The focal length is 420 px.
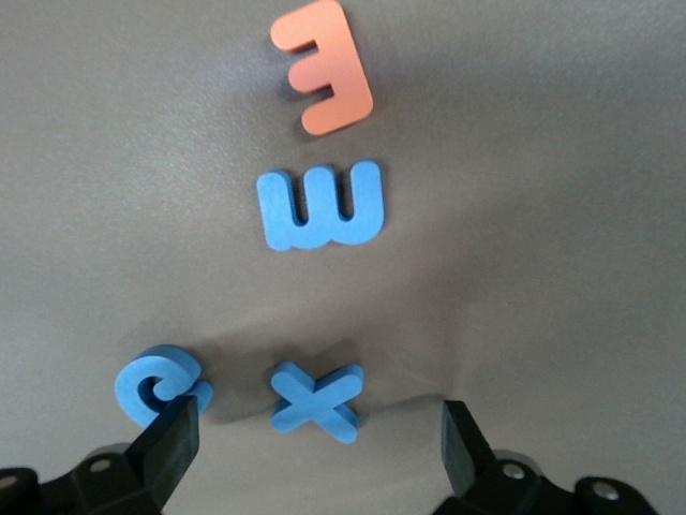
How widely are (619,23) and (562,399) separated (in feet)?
0.392

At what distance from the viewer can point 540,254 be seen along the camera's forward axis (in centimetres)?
13.2

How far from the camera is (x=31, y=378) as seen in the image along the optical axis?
0.514 feet

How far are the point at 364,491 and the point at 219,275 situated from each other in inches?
4.10

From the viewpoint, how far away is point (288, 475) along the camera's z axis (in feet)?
0.541

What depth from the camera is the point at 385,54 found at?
0.117 metres

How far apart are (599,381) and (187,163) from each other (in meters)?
0.157

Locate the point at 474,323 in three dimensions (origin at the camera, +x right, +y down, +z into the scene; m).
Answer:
(0.043, 0.021, 0.141)

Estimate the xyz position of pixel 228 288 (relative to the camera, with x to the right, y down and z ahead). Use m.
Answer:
(-0.040, 0.009, 0.141)

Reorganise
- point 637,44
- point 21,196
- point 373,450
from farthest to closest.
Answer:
point 373,450, point 21,196, point 637,44

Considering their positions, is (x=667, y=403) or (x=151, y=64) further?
(x=667, y=403)

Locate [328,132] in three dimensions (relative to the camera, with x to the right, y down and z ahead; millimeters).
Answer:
(-5, -37, 118)

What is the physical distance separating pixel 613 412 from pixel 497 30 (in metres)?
0.134

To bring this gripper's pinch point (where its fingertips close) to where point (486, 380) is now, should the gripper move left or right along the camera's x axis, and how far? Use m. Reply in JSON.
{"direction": "right", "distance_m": 0.060}

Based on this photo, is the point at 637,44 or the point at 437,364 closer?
the point at 637,44

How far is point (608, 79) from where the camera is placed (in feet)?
0.379

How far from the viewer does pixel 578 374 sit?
144mm

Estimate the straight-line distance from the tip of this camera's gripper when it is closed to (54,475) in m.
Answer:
0.114

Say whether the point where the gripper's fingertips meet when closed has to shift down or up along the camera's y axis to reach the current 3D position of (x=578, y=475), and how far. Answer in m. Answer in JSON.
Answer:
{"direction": "down", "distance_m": 0.020}

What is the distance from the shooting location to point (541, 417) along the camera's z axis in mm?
150

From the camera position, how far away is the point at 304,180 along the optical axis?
122 mm

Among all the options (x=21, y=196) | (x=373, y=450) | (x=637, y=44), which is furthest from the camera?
(x=373, y=450)

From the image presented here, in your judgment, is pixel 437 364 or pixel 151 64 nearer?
pixel 151 64

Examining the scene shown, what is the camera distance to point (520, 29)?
4.44 inches

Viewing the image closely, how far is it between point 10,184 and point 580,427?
0.702 ft

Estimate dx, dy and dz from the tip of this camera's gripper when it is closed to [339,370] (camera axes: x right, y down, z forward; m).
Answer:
(0.008, -0.024, -0.017)

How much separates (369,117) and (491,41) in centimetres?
3.9
